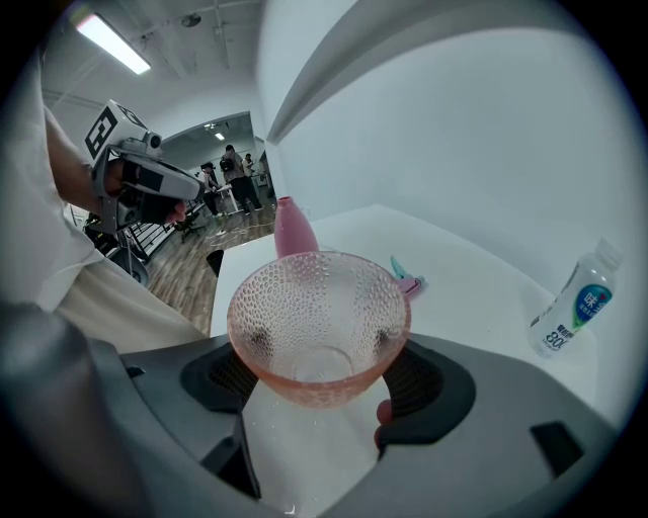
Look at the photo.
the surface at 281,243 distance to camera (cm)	26
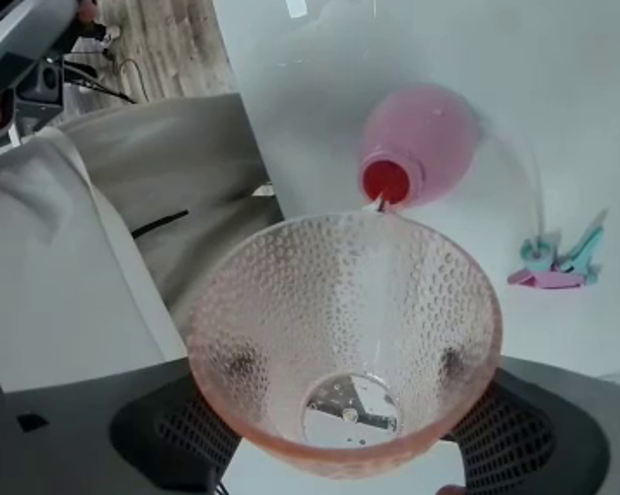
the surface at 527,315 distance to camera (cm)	25
